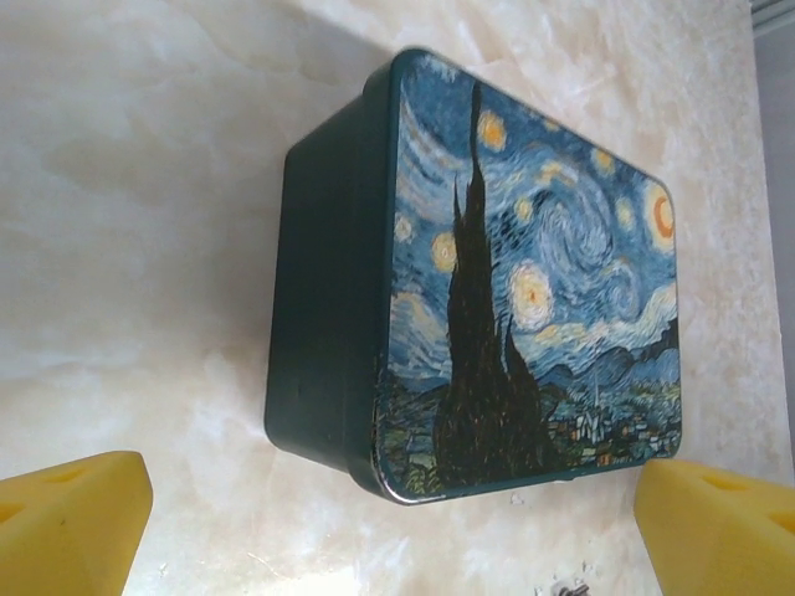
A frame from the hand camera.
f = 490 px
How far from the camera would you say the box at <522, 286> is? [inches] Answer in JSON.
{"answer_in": 6.4}
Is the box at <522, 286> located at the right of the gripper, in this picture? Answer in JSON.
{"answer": true}
